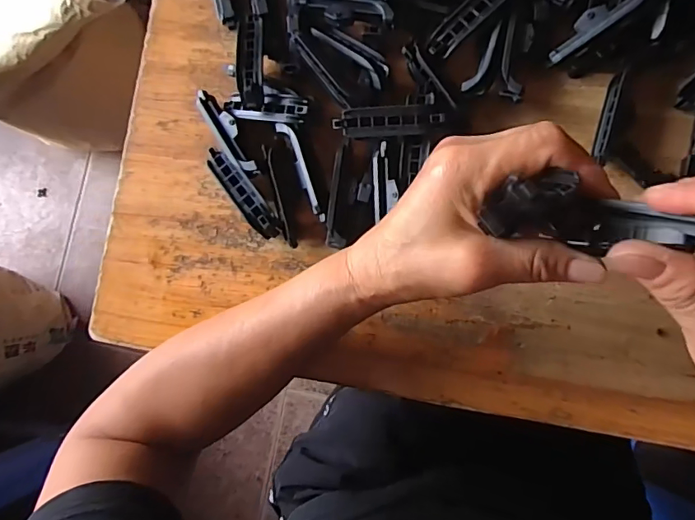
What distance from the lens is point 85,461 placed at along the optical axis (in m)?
0.28

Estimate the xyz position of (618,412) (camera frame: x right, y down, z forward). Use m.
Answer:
(0.169, 0.095, 0.300)

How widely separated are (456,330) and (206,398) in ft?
0.53

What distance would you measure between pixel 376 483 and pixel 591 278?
0.850ft

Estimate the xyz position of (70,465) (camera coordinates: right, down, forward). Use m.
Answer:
(-0.161, 0.119, 0.278)

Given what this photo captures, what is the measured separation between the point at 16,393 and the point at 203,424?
97.0 cm

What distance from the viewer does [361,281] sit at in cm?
23.7

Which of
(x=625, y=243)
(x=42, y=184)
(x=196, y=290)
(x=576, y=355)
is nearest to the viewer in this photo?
(x=625, y=243)

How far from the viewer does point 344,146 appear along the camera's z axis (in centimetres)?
32.0

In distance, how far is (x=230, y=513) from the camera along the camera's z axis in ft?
3.47

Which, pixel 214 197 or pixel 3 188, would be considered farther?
pixel 3 188

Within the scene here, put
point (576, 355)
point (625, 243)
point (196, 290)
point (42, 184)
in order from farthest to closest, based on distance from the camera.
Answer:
point (42, 184) > point (196, 290) > point (576, 355) > point (625, 243)

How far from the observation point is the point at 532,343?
0.31m

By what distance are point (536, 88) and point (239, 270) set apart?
23.7 cm

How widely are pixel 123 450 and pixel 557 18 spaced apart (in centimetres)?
37.8

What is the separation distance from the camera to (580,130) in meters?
0.32

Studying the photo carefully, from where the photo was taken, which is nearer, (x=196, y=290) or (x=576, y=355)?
(x=576, y=355)

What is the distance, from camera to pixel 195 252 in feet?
1.12

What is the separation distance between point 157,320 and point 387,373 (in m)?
0.17

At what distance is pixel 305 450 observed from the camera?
437mm

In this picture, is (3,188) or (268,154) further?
(3,188)

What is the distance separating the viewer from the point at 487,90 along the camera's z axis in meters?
0.32

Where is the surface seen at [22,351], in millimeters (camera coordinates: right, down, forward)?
(-684, 193, 1011)
